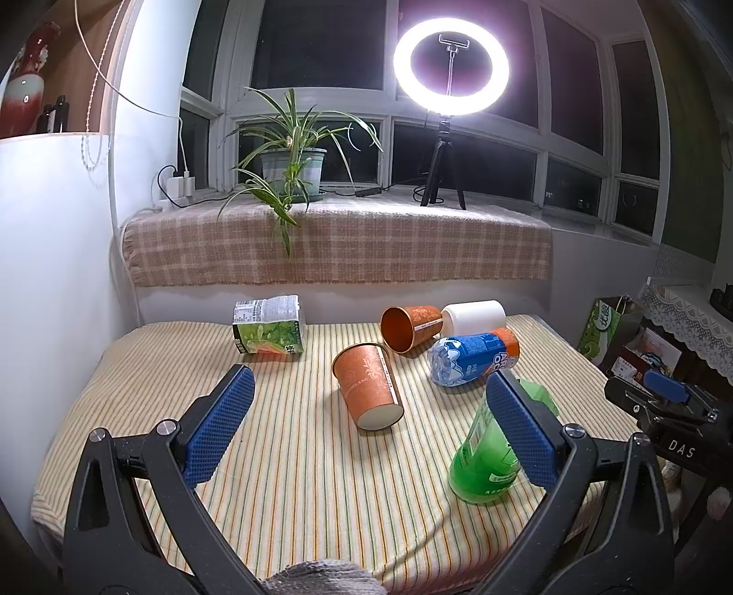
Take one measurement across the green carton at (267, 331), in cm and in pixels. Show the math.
Actual size ≈ 7.7 cm
Edge pixels: (266, 298), (269, 353)
Apparent size = √((269 - 266)² + (353 - 298)²) = 55 px
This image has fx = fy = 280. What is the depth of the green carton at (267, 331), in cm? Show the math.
Depth = focal length · actual size / apparent size = 280 · 7.7 / 55 = 39.2 cm
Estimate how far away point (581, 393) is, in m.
0.321
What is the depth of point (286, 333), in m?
0.367
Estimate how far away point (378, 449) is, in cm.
26.4
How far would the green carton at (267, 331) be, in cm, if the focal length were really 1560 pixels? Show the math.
Depth = focal length · actual size / apparent size = 1560 · 7.7 / 55 = 218.4 cm
